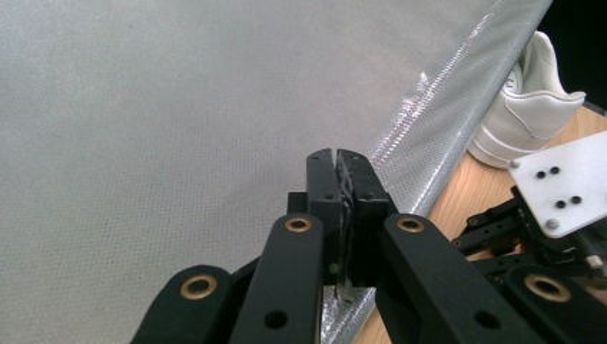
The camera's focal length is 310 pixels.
Work out how far the spot at pixel (528, 217) is from the spot at pixel (550, 255).
a) 0.6 inches
b) 1.1 inches
b
I'd like the distance from the camera to the spot at pixel (139, 13).
a) 6.0 inches
b) 3.8 inches
a
Next, the distance between the spot at pixel (534, 263) and the spot at pixel (445, 129).
a) 6.2 inches
b) 1.3 inches
c) 2.8 inches
d) 13.4 inches
a
Depth of the spot at pixel (76, 22) from the viewer?
a) 3.2 inches
b) 5.7 inches
b
What's the camera depth reading for the spot at pixel (534, 263)?
a) 13.1 inches
b) 20.1 inches
c) 8.5 inches
c
Could you tell me how far apart the spot at pixel (139, 13) and the spot at pixel (407, 83) really are?
a) 5.4 inches
b) 2.9 inches
a
the spot at pixel (445, 129) further than 6 inches from cam
a) No
b) Yes
a
How far back from the lens is the spot at pixel (550, 255)?
a) 2.7 inches
b) 4.7 inches
c) 8.1 inches
d) 14.1 inches
c
